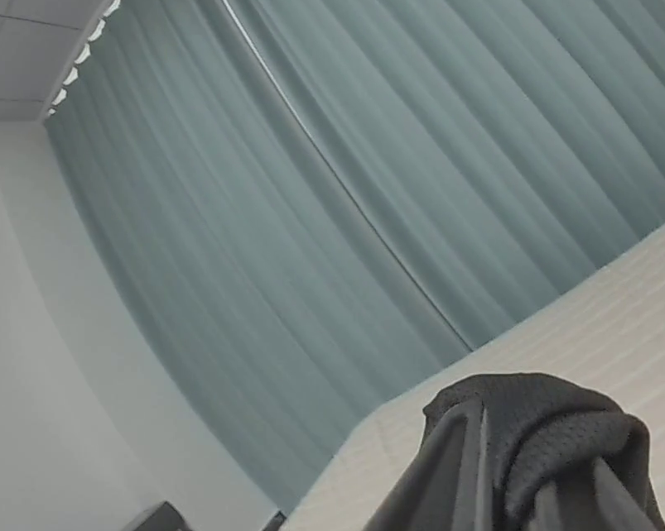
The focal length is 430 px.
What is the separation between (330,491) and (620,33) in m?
1.704

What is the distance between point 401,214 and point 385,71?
1.849 feet

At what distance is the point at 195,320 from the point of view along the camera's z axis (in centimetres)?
240.9

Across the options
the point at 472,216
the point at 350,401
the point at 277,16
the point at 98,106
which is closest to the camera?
the point at 472,216

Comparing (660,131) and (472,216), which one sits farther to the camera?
(472,216)

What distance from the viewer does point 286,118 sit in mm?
1818

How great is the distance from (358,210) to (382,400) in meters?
0.865

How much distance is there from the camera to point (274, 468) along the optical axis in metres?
2.471

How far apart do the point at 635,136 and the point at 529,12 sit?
23.47 inches

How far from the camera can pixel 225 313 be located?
7.498ft

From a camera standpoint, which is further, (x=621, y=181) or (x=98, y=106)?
(x=98, y=106)

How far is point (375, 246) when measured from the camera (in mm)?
1763

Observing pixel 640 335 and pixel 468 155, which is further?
pixel 468 155

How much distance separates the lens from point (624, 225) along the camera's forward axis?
1.266m

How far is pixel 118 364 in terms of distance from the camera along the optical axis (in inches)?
97.05

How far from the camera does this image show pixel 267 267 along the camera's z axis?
6.782 feet

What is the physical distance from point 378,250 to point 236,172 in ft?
2.522

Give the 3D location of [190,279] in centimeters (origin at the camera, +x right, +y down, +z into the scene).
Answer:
(-74.0, 8.2, 234.6)

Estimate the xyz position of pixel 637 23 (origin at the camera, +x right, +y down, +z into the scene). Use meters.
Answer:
(0.998, -0.822, 1.050)

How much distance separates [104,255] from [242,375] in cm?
115.1

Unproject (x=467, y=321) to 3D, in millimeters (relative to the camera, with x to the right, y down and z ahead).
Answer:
(519, 233, 1663)

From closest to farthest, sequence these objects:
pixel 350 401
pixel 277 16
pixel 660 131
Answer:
pixel 660 131 < pixel 277 16 < pixel 350 401

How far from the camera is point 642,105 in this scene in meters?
1.122
